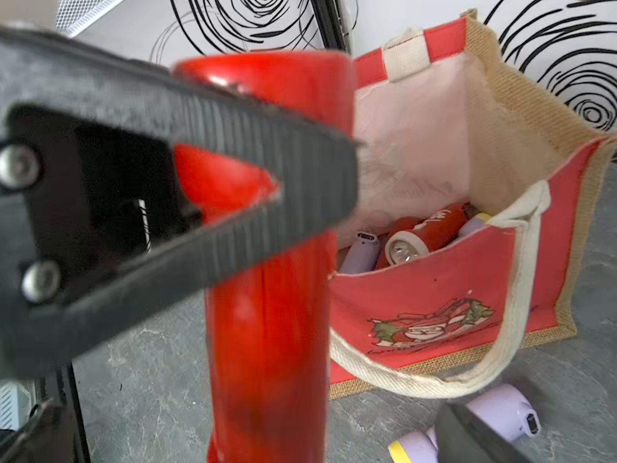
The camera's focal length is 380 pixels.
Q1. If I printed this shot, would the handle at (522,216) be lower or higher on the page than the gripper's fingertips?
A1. higher

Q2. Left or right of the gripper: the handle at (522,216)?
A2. right

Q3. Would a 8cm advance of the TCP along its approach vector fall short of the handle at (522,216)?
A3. yep

